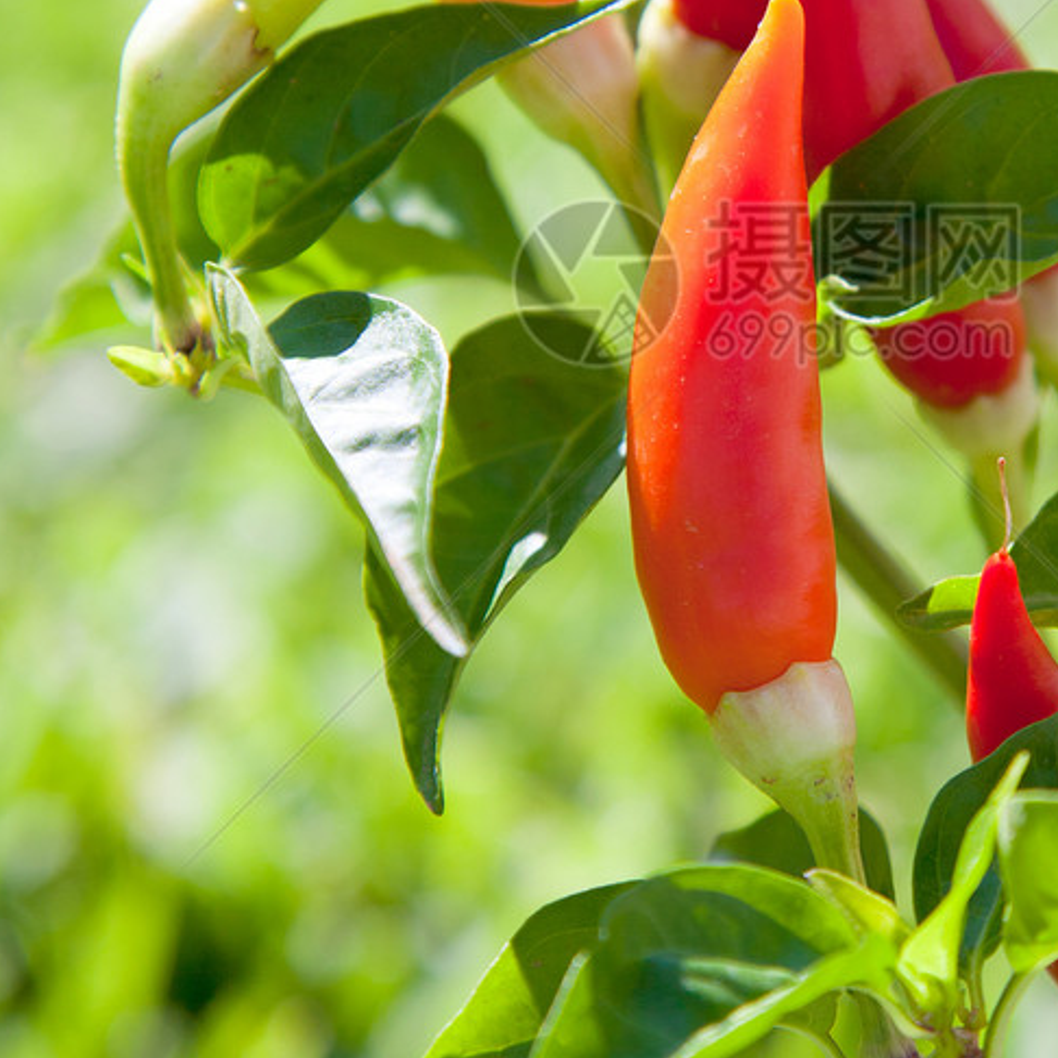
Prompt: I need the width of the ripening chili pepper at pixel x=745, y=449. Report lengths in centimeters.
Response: 1.0

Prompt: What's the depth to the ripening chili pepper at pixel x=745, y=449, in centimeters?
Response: 19.5

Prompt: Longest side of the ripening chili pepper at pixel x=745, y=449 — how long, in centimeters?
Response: 4.7

